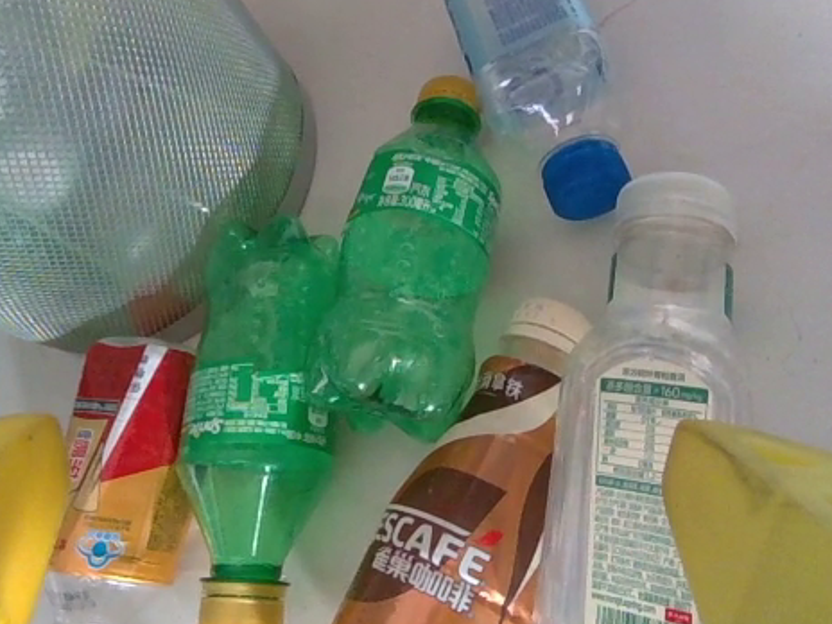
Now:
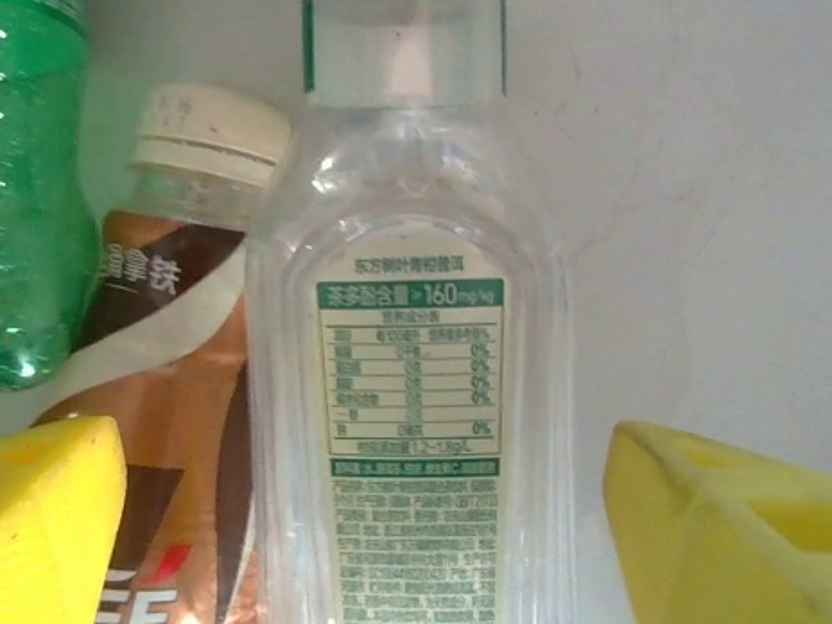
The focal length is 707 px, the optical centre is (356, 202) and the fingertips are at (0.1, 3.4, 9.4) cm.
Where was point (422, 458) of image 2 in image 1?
[651, 482]
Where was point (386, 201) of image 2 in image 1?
[645, 344]
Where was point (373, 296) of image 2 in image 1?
[631, 388]
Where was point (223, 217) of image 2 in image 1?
[551, 366]
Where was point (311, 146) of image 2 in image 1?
[607, 321]
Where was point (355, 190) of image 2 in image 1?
[628, 339]
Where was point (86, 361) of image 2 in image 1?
[461, 427]
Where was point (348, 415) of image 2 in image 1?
[610, 450]
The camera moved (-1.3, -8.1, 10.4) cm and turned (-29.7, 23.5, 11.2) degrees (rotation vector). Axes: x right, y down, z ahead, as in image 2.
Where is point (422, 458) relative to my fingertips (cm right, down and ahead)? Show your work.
Same point in image 1: (651, 482)
Lens distortion: small
Without the rotation = (651, 482) rotated by (29.7, -23.5, -11.2) degrees = (343, 65)
Disparity in y = 65 - 458 = -393 px
Pixels from centre = 65 - 202 = -137 px
Depth = (focal length × move down - pixels from centre × move ahead) / disparity = (707 × (-8.1) - (-137) × 10.4) / (-393) = (-5726.7 - (-1424.8)) / (-393) = -4301.9 / (-393) = 10.9 cm
Right of the camera = (x - centre x) × depth / focal length = (422 - 356) × 10.9 / 707 = 1.0 cm
Down from the camera = (y - centre y) × depth / focal length = (458 - 202) × 10.9 / 707 = 3.9 cm
From the fingertips = (right, down, depth) - fingertips = (1.0, 3.9, 10.9) - (0.1, 3.4, 9.4) = (0.9, 0.5, 1.5) cm
Is that point where the fingertips would close? maybe
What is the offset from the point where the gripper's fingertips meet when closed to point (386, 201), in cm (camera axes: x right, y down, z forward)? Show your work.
Same point in image 1: (645, 344)
Lens distortion: small
Without the rotation = (645, 344) rotated by (29.7, -23.5, -11.2) degrees = (326, -62)
Disparity in y = -62 - 201 = -263 px
Pixels from centre = -62 - 202 = -264 px
Depth = (focal length × move down - pixels from centre × move ahead) / disparity = (707 × (-8.1) - (-264) × 10.4) / (-263) = (-5726.7 - (-2745.6)) / (-263) = -2981.1 / (-263) = 11.3 cm
Right of the camera = (x - centre x) × depth / focal length = (386 - 356) × 11.3 / 707 = 0.5 cm
Down from the camera = (y - centre y) × depth / focal length = (201 - 202) × 11.3 / 707 = 0.0 cm
From the fingertips = (right, down, depth) - fingertips = (0.5, 0.0, 11.3) - (0.1, 3.4, 9.4) = (0.4, -3.4, 1.9) cm
Is that point where the fingertips would close? no
